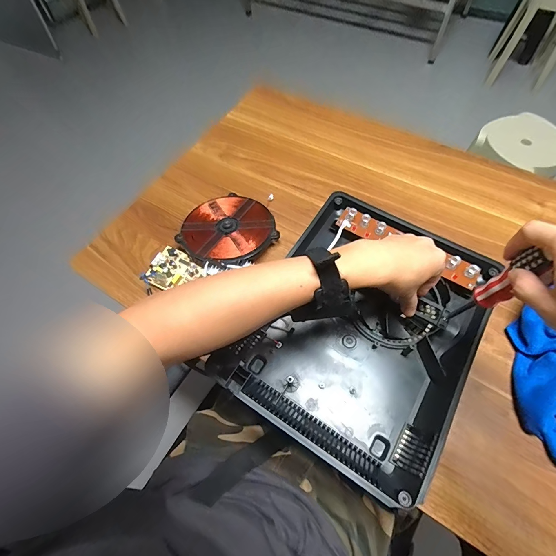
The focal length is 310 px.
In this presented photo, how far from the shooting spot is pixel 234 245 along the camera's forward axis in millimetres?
498

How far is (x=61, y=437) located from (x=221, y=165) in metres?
0.512

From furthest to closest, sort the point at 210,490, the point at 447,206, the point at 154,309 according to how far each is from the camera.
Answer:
the point at 447,206 → the point at 210,490 → the point at 154,309

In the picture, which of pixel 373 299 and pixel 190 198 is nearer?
pixel 373 299

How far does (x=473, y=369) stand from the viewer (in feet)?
1.366

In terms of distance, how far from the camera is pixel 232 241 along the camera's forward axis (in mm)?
503

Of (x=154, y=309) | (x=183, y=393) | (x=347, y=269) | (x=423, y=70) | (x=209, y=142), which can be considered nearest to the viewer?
(x=154, y=309)

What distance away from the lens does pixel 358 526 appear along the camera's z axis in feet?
1.537

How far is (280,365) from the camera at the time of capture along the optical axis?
41.4 cm

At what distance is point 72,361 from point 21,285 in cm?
35.4

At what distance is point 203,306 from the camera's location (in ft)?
0.881

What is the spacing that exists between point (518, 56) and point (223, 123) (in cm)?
241.9

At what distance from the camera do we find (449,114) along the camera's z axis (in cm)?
183.9

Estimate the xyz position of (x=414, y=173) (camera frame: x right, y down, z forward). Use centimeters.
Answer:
(26.2, -20.0, 58.9)

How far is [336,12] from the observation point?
2224 millimetres

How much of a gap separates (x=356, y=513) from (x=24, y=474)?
0.447 metres

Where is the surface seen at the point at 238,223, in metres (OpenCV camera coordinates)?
(-0.067, -0.093, 0.525)

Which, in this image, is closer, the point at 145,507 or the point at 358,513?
the point at 145,507

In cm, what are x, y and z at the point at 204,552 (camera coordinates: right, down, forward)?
(-8.0, 29.9, 33.4)

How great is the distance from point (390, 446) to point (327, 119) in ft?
2.030

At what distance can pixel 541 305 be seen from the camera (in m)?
0.220

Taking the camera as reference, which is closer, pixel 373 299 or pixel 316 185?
pixel 373 299

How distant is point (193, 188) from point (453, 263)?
467mm
